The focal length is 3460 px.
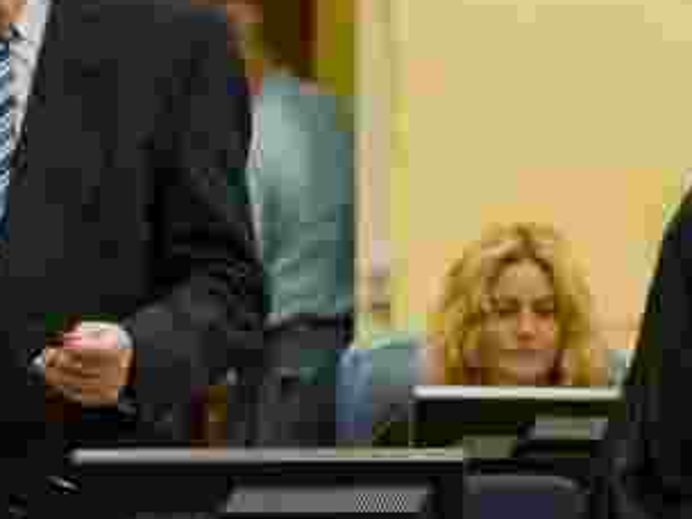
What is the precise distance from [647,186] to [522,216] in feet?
1.05

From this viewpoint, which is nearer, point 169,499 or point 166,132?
point 169,499

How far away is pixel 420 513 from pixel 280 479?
7.7 inches

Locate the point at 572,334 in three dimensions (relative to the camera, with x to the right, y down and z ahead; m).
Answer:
(0.43, 0.14, 6.50)

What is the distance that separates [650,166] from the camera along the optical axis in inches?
341

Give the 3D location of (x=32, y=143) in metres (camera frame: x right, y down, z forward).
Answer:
(-0.39, -0.15, 4.34)

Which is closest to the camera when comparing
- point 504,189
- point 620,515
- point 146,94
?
point 620,515

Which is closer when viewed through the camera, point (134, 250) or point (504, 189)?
point (134, 250)

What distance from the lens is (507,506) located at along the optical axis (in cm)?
467

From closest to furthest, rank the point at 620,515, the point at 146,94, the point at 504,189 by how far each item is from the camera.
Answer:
the point at 620,515 < the point at 146,94 < the point at 504,189

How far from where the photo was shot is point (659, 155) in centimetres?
866

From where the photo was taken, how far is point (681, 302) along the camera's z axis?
331 centimetres

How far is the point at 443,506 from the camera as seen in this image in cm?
378

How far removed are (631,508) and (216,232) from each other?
4.08 feet

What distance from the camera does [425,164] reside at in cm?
864

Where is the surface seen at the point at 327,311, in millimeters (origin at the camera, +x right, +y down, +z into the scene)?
(-46, 133, 8813)

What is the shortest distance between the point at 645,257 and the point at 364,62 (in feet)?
2.82

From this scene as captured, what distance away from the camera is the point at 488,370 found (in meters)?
6.51

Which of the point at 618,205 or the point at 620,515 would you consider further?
the point at 618,205

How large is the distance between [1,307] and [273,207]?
4475mm

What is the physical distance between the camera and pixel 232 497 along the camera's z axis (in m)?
3.65

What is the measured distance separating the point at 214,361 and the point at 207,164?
0.83ft

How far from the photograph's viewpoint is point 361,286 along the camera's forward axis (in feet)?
28.8
